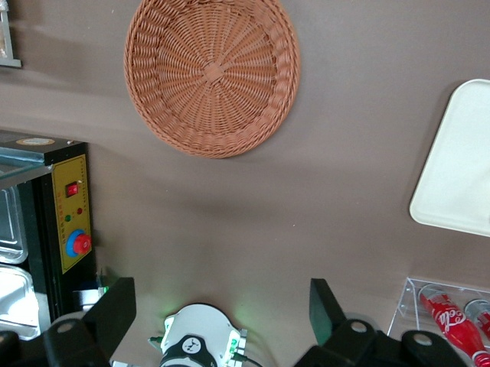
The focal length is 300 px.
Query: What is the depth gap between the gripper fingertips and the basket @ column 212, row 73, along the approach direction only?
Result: Approximately 39.9 cm.
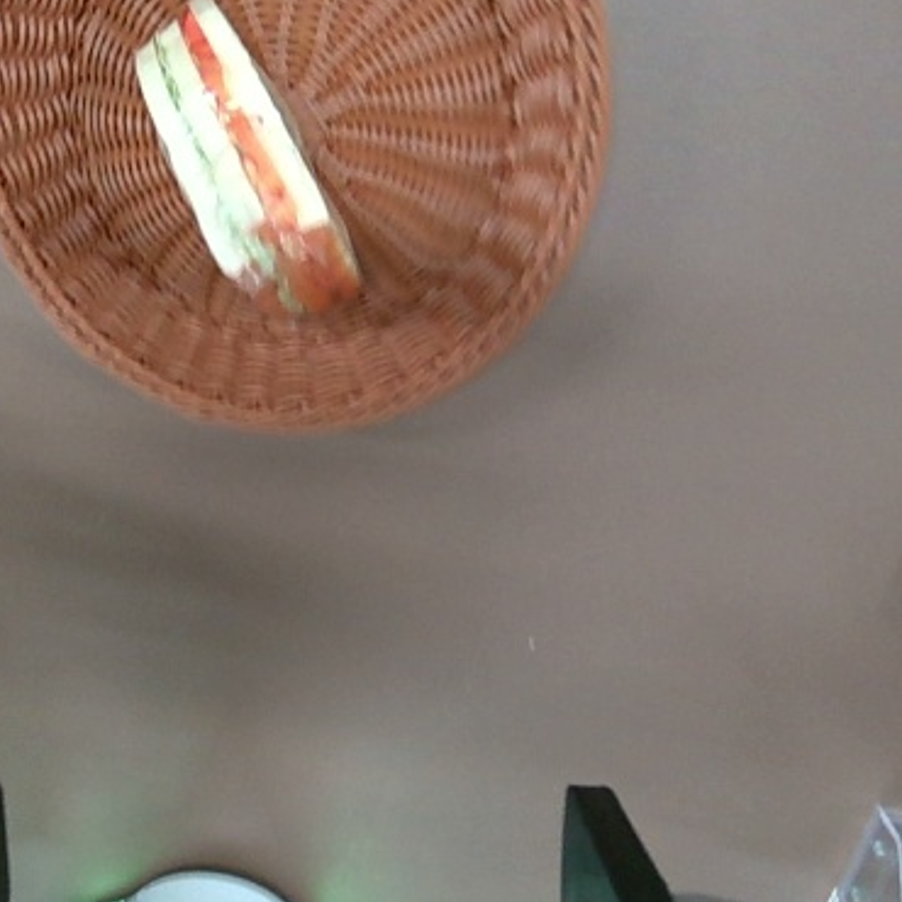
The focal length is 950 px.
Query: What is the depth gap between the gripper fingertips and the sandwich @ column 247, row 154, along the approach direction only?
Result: Approximately 25.2 cm.
